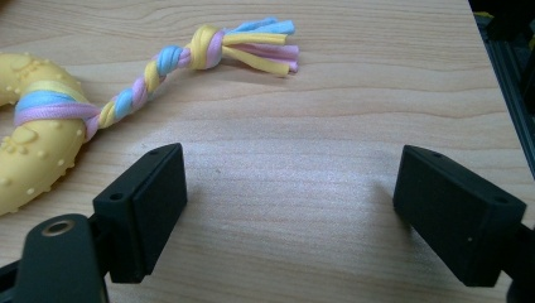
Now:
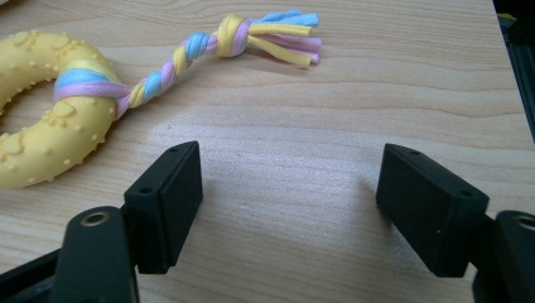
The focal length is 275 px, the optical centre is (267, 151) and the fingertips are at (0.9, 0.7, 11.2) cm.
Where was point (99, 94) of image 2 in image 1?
[64, 116]
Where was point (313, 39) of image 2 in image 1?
[290, 47]
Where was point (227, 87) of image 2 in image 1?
[204, 101]
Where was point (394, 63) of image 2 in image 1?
[374, 67]
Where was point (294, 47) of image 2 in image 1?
[271, 56]
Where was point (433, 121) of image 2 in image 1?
[417, 125]
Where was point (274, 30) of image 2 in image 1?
[249, 40]
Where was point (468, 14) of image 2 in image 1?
[445, 14]
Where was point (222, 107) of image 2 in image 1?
[200, 122]
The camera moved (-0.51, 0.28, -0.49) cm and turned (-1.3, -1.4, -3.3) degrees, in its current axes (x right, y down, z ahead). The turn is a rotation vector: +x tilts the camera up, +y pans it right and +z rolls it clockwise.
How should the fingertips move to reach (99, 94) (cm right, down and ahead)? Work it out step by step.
Same point in image 1: (64, 116)
Lens distortion: small
Corrected for the turn = (64, 116) rotated by (1.3, 1.4, 3.3) degrees = (76, 99)
Parallax in x = 76 - 99 = -23 px
Pixels from centre = 76 - 267 = -191 px
Depth = (focal length * move right - pixels from centre * move ahead) / parallax = (275 * (-0.51) - (-191) * (-0.49)) / (-23) = (-140.25 - 93.59) / (-23) = -233.84 / (-23) = 10.2 cm
Right of the camera = (x - centre x) * depth / focal length = (99 - 267) * 10.2 / 275 = -6.2 cm
Down from the camera = (y - centre y) * depth / focal length = (94 - 151) * 10.2 / 275 = -2.1 cm
Offset = (right, down, depth) - fingertips = (-6.2, -2.1, 10.2) - (0.9, 0.7, 11.2) = (-7.1, -2.8, -1.0) cm
Is that point where the fingertips would close? no
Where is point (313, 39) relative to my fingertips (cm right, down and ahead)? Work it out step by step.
Same point in image 1: (290, 47)
Lens distortion: small
Corrected for the turn = (290, 47) rotated by (1.3, 1.4, 3.3) degrees = (303, 41)
Parallax in x = 303 - 313 = -10 px
Pixels from centre = 303 - 267 = 36 px
Depth = (focal length * move right - pixels from centre * move ahead) / parallax = (275 * (-0.51) - 36 * (-0.49)) / (-10) = (-140.25 - (-17.64)) / (-10) = -122.61 / (-10) = 12.3 cm
Right of the camera = (x - centre x) * depth / focal length = (313 - 267) * 12.3 / 275 = 2.1 cm
Down from the camera = (y - centre y) * depth / focal length = (39 - 151) * 12.3 / 275 = -5.0 cm
Offset = (right, down, depth) - fingertips = (2.1, -5.0, 12.3) - (0.9, 0.7, 11.2) = (1.2, -5.7, 1.1) cm
Is that point where the fingertips would close? no
